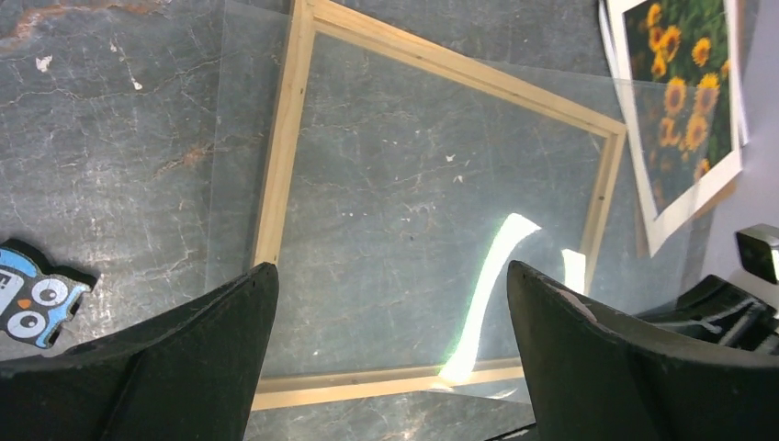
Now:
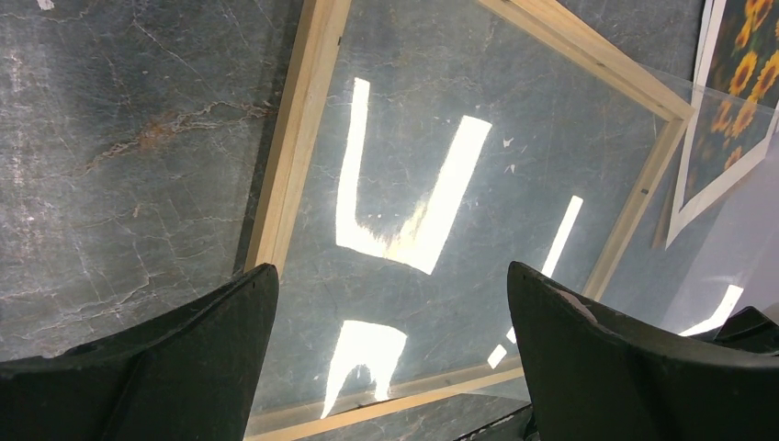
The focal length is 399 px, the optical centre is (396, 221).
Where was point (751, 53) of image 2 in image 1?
[676, 79]
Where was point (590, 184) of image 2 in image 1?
[542, 192]
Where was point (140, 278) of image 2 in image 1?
[182, 253]
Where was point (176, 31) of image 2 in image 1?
[205, 95]
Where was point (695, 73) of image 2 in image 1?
[619, 97]
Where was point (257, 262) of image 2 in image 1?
[259, 240]
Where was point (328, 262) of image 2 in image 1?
[314, 250]
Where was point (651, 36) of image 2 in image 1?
[562, 72]
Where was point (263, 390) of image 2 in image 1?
[270, 359]
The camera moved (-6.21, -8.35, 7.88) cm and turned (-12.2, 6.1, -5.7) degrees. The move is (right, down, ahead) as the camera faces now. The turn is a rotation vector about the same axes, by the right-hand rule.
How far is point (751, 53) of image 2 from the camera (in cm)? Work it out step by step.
Same point in image 1: (676, 79)
Lens distortion: small
With the camera's turn undone = (676, 79) rotated by (12.2, -6.1, 5.7) degrees = (656, 17)
Disparity in x = 656 - 751 = -95 px
Pixels from centre = 656 - 396 = 260 px
Depth = (focal length · move right - pixels from centre · move ahead) / disparity = (399 · (-6.21) - 260 · 7.88) / (-95) = (-2477.79 - 2048.8) / (-95) = -4526.59 / (-95) = 47.6 cm
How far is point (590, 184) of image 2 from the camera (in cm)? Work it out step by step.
Same point in image 1: (542, 192)
Lens distortion: small
With the camera's turn undone = (542, 192) rotated by (12.2, -6.1, 5.7) degrees = (506, 119)
Disparity in x = 506 - 590 = -84 px
Pixels from centre = 506 - 396 = 110 px
Depth = (focal length · move right - pixels from centre · move ahead) / disparity = (399 · (-6.21) - 110 · 7.88) / (-84) = (-2477.79 - 866.8) / (-84) = -3344.59 / (-84) = 39.8 cm
